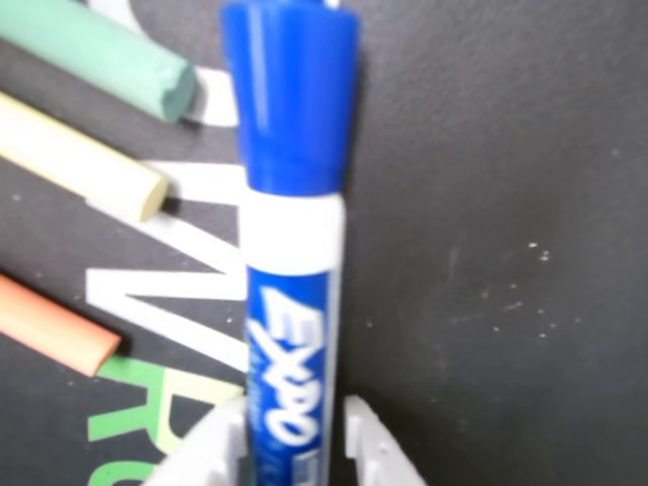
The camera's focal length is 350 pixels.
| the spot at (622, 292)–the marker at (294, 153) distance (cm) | 7.1 |
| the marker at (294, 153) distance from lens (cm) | 4.6 |
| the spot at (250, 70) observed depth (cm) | 4.3 |
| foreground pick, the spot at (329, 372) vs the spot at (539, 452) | spot at (329, 372) |
